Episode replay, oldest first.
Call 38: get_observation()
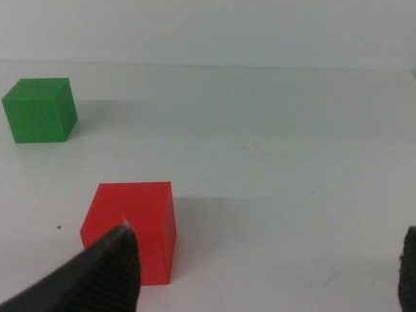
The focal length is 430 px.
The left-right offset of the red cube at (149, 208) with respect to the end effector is 2.9 inches left.
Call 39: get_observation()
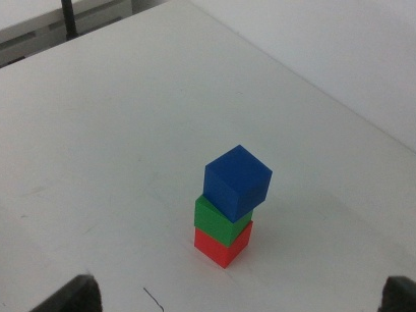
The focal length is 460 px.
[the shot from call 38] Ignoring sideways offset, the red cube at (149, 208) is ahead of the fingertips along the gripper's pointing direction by 6.0 inches.
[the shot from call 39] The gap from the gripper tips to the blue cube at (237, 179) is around 13.4 inches.
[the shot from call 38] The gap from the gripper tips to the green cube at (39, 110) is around 14.9 inches.
